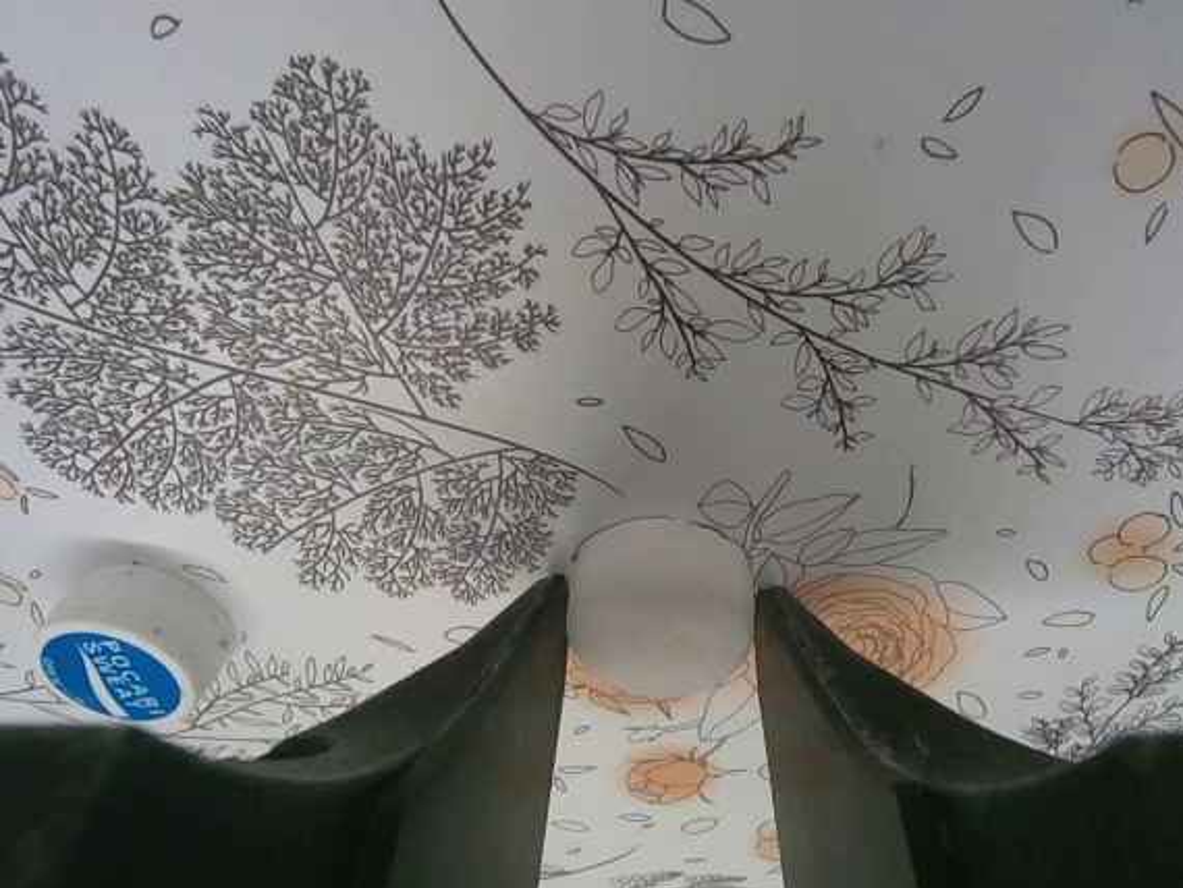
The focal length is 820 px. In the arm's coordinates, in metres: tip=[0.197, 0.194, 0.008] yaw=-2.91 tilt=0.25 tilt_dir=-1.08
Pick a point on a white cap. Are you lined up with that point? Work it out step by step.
White cap: pixel (663, 606)
Where the gripper would land: (658, 599)
Error right in the picture ≈ 0.001 m
Error up in the picture ≈ 0.008 m
Picture right, in the arm's axes = (cos(yaw), sin(yaw)) = (cos(-2.91), sin(-2.91)) = (-0.973, -0.230)
Picture up, in the arm's axes = (-sin(yaw), cos(yaw)) = (0.230, -0.973)
Move = error right × picture right + error up × picture up = 0.001 × (-0.973, -0.230) + 0.008 × (0.230, -0.973) = (0.001, -0.008) m
New position = tip + move = (0.197, 0.194) + (0.001, -0.008) = (0.198, 0.186) m
Distance to move = √(0.001² + (-0.008)²) = 0.008 m
Lined up (within 0.02 m)? 0.008 < 0.02, so yes
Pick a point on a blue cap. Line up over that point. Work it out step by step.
Blue cap: pixel (125, 648)
Where the gripper would land: (658, 599)
Error right in the picture ≈ -0.093 m
Error up in the picture ≈ -0.003 m
Picture right, in the arm's axes = (cos(yaw), sin(yaw)) = (cos(-2.91), sin(-2.91)) = (-0.973, -0.230)
Picture up, in the arm's axes = (-sin(yaw), cos(yaw)) = (0.230, -0.973)
Move = error right × picture right + error up × picture up = -0.093 × (-0.973, -0.230) + (-0.003) × (0.230, -0.973) = (0.090, 0.024) m
New position = tip + move = (0.197, 0.194) + (0.090, 0.024) = (0.287, 0.218) m
Distance to move = √(0.090² + 0.024²) = 0.093 m
Lined up already (within 0.02 m)? 0.093 ≥ 0.02, so no
